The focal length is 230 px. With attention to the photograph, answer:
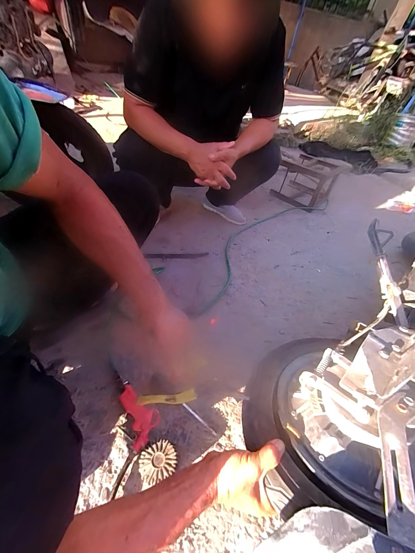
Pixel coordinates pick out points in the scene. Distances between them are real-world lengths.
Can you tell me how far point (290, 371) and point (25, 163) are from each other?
52.8cm

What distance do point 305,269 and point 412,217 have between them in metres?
1.02

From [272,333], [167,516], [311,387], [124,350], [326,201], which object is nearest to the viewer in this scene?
[167,516]

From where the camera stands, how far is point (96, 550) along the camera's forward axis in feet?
0.79

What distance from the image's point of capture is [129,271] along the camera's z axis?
381 mm

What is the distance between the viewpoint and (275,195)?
1471 mm

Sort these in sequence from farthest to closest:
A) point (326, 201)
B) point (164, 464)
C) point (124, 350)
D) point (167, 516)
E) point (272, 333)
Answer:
point (326, 201) > point (272, 333) > point (124, 350) > point (164, 464) > point (167, 516)

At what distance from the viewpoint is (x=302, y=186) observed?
160.2 centimetres

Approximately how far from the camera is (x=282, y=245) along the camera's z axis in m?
1.09

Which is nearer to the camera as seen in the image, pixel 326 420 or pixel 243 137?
pixel 326 420

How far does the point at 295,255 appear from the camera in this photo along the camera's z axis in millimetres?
1045

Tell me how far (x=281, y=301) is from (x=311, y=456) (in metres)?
0.53

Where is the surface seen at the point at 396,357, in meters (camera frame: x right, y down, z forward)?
(0.298, 0.127, 0.362)

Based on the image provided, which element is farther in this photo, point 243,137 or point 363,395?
point 243,137

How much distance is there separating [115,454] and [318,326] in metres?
0.66

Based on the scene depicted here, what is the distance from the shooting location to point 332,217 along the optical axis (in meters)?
1.33

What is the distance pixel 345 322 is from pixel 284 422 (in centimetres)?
53.5

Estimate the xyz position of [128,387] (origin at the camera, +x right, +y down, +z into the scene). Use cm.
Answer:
(-18.8, 26.5, 54.7)

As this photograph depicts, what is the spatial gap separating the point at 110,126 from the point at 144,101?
3.935 feet

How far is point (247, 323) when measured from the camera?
29.22 inches

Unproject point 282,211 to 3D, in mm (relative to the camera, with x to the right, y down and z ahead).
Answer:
(439, -382, 1342)

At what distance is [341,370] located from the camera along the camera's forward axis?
40.6cm

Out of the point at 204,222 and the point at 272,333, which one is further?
the point at 204,222
